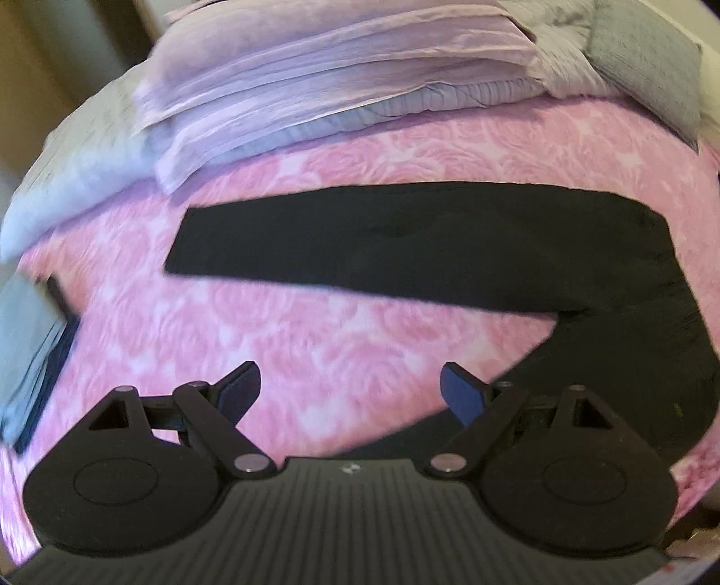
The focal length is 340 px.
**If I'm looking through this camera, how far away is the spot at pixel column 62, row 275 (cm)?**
~51.8 cm

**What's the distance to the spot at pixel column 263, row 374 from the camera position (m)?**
~0.393 m

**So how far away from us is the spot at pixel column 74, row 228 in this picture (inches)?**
~22.6 in

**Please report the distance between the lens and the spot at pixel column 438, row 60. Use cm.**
~47.2 cm

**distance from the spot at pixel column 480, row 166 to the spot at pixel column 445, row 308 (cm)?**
~27.2 cm

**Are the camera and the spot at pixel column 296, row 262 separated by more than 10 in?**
yes

